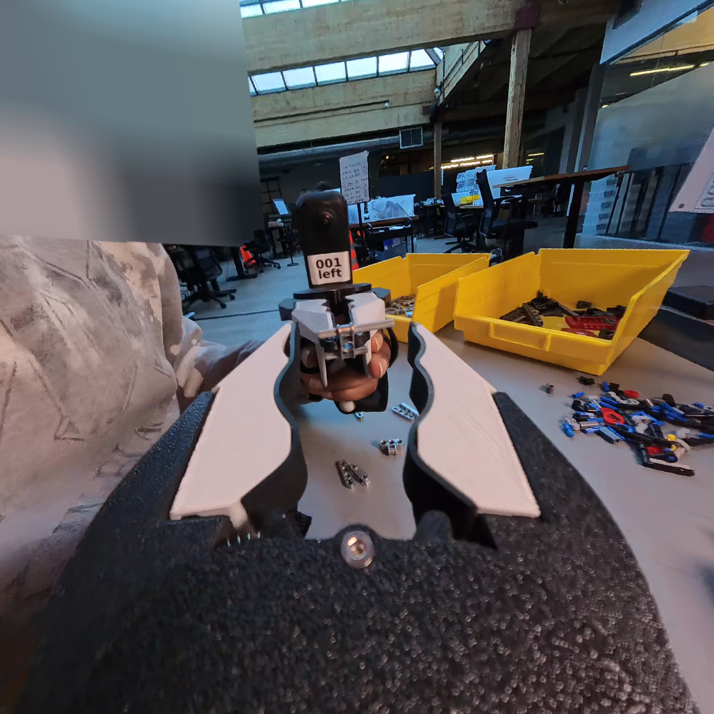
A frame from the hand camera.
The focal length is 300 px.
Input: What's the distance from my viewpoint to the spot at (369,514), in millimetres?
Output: 238 mm
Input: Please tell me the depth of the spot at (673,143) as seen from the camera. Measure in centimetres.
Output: 375.3 cm
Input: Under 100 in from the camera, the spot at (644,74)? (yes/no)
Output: no
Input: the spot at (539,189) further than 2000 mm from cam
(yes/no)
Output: yes
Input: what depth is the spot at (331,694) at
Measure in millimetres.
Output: 38 mm
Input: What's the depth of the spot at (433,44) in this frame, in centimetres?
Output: 415.7 cm
